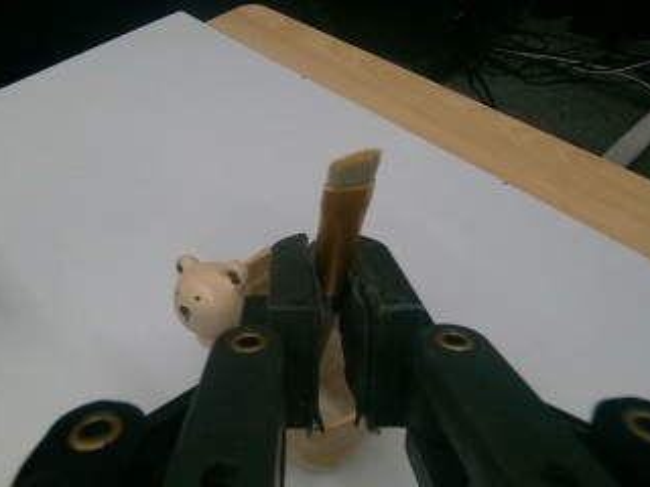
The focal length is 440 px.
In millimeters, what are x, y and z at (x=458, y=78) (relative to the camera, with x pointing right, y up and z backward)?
(464, 584, -1596)

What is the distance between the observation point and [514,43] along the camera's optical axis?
1.69 metres

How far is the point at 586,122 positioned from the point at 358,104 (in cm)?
136.4

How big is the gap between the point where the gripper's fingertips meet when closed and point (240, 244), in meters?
0.18

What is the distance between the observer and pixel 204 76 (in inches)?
15.91

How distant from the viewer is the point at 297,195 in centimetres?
31.2

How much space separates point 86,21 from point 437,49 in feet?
3.61

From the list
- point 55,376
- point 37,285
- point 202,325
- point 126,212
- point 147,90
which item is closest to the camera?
point 202,325

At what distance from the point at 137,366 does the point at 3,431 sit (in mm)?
70

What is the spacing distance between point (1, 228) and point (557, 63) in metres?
1.80

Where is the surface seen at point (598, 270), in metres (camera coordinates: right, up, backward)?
(0.163, -0.016, -0.278)

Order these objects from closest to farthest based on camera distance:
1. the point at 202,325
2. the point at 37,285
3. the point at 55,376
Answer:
the point at 202,325
the point at 55,376
the point at 37,285

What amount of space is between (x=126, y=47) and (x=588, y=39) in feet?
5.97

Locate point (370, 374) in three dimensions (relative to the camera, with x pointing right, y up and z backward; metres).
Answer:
(0.008, -0.023, -0.080)

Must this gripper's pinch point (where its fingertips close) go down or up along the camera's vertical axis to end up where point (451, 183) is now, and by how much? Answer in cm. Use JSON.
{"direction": "up", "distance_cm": 4.9}

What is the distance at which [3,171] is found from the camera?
1.052 ft

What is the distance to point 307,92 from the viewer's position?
15.30 inches

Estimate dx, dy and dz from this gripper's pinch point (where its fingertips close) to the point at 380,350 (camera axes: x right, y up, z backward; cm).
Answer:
(1.0, -1.2, 3.5)

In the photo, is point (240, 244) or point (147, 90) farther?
point (147, 90)

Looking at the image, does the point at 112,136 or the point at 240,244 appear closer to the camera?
the point at 240,244

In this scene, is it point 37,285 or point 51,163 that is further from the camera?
point 51,163

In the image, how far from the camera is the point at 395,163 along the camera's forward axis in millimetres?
333

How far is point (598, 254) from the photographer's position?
286mm

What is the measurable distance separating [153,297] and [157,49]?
0.30 meters

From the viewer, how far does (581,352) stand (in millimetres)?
245

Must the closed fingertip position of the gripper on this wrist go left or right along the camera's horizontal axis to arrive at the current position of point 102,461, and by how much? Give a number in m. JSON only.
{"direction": "left", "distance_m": 0.025}

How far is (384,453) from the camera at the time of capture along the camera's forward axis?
21.0 cm
